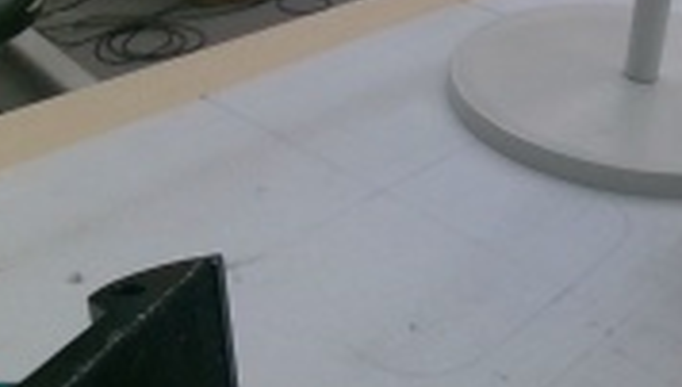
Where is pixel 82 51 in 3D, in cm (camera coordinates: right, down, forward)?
(-56.4, -31.6, 207.6)

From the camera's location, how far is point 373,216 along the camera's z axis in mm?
361

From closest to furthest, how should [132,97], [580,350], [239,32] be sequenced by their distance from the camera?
[580,350], [132,97], [239,32]

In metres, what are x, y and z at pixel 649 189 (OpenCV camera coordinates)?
(0.140, -0.002, 0.362)

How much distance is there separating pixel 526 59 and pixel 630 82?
6.0 centimetres

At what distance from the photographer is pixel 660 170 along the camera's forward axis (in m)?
0.359

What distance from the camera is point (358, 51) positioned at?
0.509 meters

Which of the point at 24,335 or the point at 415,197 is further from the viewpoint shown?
the point at 415,197

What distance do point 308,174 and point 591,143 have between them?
0.132 m

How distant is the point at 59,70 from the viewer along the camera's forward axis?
6.128 ft

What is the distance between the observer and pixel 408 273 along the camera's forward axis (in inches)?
12.83

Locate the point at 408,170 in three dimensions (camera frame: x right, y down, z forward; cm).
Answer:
(3.2, -1.1, 39.2)

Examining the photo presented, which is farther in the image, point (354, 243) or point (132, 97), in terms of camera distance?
point (132, 97)

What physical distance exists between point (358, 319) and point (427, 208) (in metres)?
0.077

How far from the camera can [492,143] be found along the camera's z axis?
1.331 feet

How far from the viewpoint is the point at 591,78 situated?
439 mm

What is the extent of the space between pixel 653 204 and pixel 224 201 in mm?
189

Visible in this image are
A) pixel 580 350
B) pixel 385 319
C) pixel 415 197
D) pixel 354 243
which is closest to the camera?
pixel 580 350

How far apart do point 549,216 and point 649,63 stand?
0.432 feet

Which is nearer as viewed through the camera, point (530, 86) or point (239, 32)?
point (530, 86)

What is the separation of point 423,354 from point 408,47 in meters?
0.266

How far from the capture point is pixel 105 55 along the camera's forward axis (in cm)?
206.7

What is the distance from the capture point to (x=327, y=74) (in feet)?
1.582
